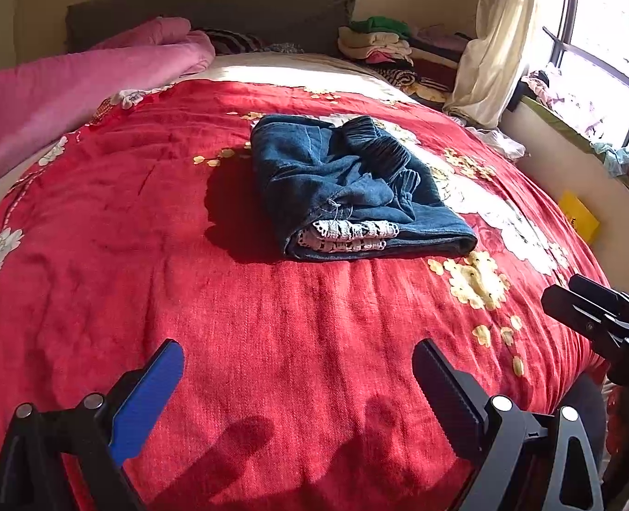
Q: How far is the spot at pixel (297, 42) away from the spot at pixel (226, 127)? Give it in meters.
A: approx 1.792 meters
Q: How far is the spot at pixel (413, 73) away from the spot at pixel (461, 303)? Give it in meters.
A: approx 1.771 meters
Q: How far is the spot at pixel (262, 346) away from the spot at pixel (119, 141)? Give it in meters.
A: approx 0.334 meters
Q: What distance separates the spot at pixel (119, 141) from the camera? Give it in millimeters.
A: Its depth is about 290 millimeters.
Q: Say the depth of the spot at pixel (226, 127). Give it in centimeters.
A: The depth is 35.5 centimeters.
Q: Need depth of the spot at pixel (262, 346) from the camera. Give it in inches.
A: Depth: 6.3 inches.
